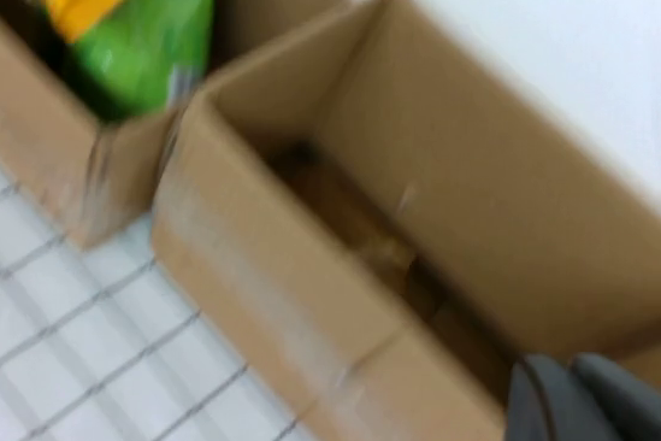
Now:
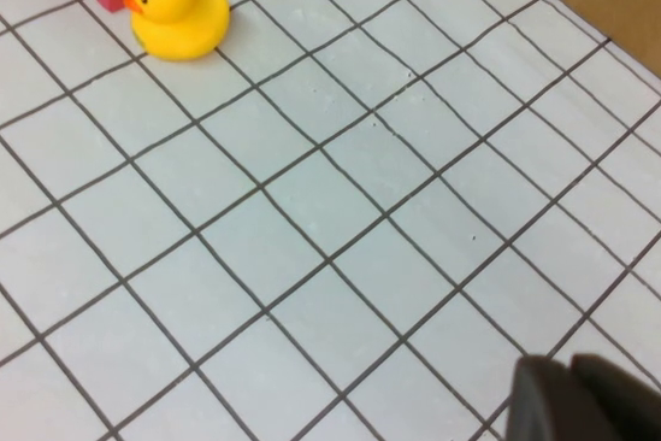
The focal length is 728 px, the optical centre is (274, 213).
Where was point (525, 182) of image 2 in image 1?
out of view
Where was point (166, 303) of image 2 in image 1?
out of view
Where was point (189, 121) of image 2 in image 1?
out of view
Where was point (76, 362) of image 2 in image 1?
out of view
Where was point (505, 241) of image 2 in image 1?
out of view
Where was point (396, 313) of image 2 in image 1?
out of view
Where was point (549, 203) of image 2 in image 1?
out of view
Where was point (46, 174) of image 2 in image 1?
out of view
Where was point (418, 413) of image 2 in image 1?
out of view
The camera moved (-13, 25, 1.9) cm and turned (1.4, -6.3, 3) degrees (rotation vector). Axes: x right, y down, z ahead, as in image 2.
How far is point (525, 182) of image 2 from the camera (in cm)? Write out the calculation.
Same point in image 1: out of view, so can't triangulate
Depth by eye: about 38.0 cm
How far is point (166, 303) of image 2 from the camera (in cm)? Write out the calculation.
Same point in image 1: out of view, so can't triangulate
Depth by eye: about 31.2 cm
